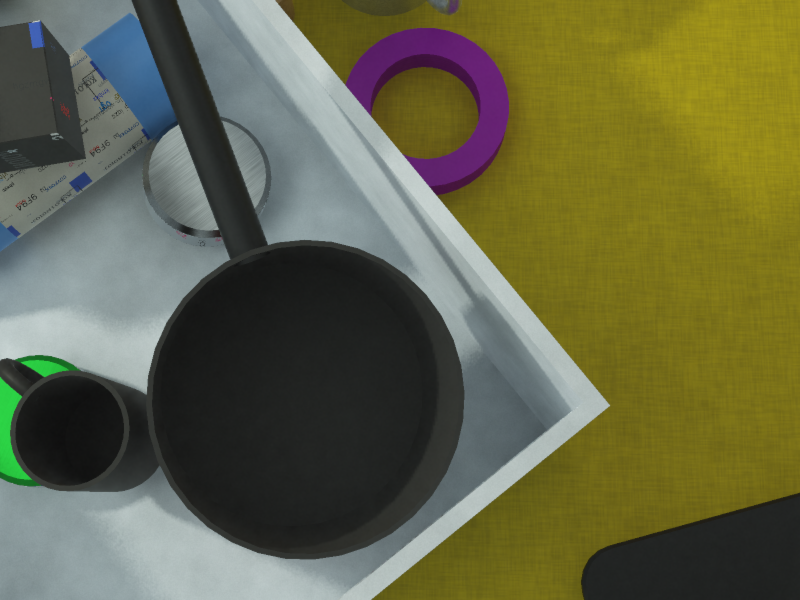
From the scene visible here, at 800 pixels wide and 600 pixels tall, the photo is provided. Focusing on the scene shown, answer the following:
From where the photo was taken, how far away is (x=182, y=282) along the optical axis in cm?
84.0

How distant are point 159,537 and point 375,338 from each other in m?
0.203

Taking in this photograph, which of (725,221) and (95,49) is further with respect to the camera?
(725,221)

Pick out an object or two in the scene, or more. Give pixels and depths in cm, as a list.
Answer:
- pot (292,365): 74.2 cm

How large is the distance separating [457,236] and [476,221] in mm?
179

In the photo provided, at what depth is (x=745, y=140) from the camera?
862 millimetres

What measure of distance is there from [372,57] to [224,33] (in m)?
0.112

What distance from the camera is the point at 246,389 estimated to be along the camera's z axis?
737 millimetres

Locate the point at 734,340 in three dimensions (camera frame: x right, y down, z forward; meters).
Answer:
(0.228, 0.028, 0.835)

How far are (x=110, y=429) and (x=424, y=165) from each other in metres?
0.272

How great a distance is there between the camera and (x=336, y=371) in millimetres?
746

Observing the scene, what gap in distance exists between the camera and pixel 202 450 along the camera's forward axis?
730 mm

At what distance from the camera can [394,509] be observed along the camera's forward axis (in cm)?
68.5

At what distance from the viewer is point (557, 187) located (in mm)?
856

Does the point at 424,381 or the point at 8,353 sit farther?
the point at 8,353

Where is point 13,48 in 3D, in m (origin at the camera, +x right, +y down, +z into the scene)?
(-0.224, -0.146, 0.708)

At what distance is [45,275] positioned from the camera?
2.760 ft

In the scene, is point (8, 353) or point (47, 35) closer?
point (47, 35)
